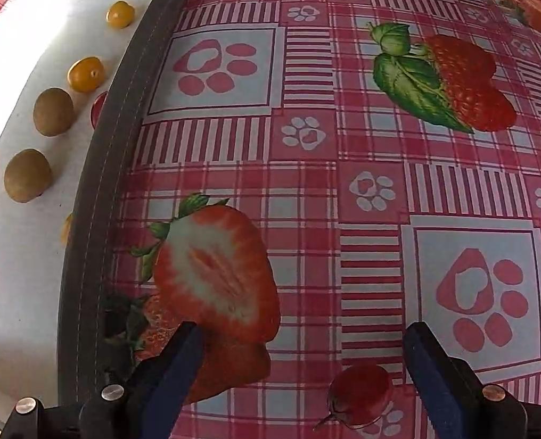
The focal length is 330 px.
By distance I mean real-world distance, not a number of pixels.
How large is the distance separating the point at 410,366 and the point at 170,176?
124 millimetres

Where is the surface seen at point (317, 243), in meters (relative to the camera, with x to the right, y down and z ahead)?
(0.018, 0.009, 0.127)

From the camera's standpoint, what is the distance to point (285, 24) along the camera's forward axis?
6.69 inches

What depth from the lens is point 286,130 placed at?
14.4cm

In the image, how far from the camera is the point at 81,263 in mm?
106

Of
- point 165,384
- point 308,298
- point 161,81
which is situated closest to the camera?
point 165,384

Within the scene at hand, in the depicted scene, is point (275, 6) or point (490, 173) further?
point (275, 6)

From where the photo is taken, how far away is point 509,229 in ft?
0.396

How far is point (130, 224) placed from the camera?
0.137 m

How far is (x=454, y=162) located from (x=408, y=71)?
5.8 centimetres

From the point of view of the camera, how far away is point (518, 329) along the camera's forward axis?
0.348 feet

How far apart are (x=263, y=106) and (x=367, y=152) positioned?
53 millimetres

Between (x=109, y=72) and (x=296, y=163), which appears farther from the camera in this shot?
(x=109, y=72)

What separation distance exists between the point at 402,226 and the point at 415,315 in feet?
0.119

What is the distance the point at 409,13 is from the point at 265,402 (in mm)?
231

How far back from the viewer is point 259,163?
0.460 feet

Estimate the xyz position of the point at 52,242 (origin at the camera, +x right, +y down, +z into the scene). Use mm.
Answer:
(-106, 9, 134)

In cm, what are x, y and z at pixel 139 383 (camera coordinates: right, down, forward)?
(-3.6, 4.3, 7.5)

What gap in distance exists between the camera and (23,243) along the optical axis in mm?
135

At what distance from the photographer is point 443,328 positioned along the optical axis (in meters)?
0.111

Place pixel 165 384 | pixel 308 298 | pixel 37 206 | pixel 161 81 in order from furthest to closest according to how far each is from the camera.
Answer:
pixel 161 81 → pixel 37 206 → pixel 308 298 → pixel 165 384

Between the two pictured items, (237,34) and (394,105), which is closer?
(394,105)
